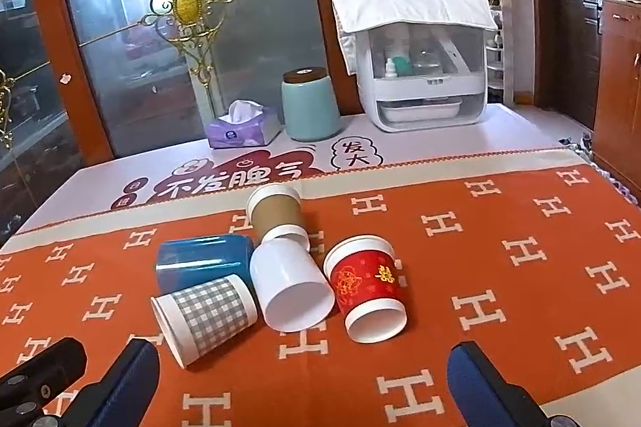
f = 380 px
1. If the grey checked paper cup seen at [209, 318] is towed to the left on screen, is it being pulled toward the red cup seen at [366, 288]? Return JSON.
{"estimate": "no"}
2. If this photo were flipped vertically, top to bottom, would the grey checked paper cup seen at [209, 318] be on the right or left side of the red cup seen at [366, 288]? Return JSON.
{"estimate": "left"}
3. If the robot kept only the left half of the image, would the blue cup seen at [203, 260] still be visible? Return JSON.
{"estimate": "yes"}
